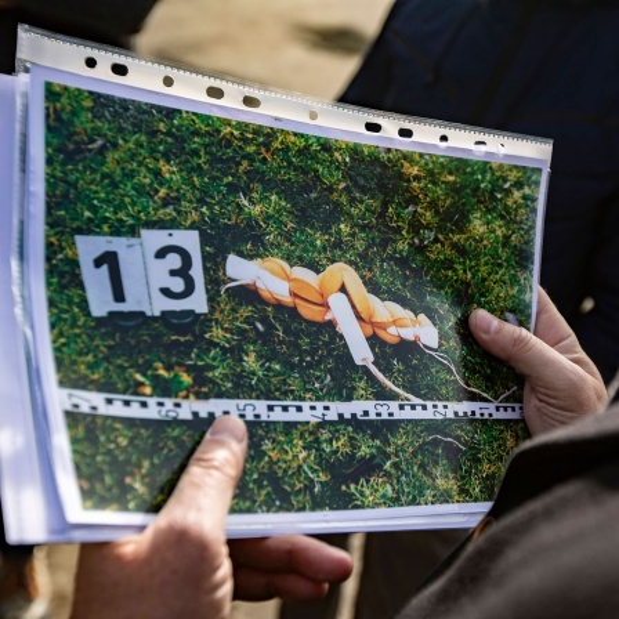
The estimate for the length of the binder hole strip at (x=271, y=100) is 295 mm.
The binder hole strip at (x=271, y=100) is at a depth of 604 mm.
